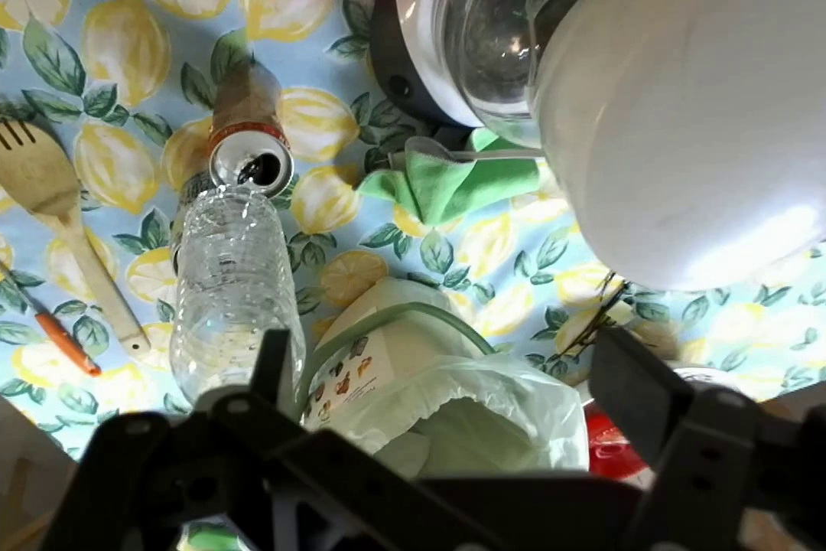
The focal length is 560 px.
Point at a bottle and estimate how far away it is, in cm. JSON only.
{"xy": [235, 293], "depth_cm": 28.3}
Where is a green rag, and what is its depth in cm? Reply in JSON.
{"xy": [443, 188], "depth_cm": 51.9}
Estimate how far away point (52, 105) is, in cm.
47.1
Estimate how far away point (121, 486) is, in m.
0.09
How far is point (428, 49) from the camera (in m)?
0.44
